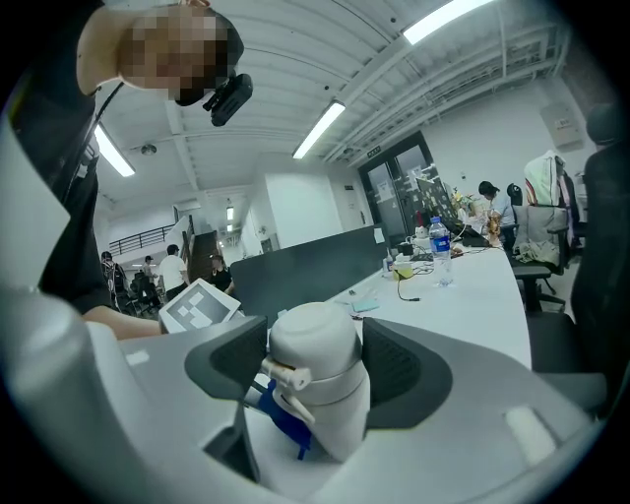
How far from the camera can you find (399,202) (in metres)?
3.16

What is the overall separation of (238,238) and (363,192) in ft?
14.87

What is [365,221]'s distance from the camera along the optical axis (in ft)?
12.06

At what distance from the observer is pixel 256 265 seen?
0.44m

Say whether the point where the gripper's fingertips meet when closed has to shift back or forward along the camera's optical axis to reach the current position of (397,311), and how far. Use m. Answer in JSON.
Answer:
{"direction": "forward", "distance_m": 0.273}

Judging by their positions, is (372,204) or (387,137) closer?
(387,137)

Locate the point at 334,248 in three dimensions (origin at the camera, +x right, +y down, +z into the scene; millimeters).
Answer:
(78, 12, 604)

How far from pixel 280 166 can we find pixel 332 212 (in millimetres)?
1380

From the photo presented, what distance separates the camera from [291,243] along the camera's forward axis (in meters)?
2.56

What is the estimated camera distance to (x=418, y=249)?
0.81 metres

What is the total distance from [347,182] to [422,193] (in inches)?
113.87

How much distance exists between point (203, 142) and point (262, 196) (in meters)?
1.41

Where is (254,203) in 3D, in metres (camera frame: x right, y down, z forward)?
(-1.436, -1.000, 3.318)

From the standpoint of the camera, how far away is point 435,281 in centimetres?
45.1

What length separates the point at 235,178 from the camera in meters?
3.03

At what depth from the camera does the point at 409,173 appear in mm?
2788

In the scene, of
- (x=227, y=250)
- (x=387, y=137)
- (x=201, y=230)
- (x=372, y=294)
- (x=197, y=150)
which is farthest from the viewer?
(x=201, y=230)

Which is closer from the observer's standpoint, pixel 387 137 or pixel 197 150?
pixel 197 150

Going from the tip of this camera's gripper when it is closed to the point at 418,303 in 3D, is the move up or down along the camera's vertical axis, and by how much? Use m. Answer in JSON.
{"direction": "down", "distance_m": 0.121}

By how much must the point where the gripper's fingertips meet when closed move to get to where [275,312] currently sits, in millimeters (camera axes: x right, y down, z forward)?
(-124, 167, 349)

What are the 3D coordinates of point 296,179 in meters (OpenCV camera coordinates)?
(-0.357, -1.281, 2.748)

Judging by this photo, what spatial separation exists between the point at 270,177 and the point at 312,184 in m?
0.86

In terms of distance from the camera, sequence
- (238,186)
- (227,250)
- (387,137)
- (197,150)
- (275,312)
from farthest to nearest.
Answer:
(227,250) > (238,186) > (387,137) > (197,150) > (275,312)

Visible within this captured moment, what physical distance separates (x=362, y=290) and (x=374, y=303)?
0.13 metres

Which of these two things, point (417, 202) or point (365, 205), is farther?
point (365, 205)

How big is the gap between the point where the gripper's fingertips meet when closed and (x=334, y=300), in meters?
0.50

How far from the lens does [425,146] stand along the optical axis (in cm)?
228.2
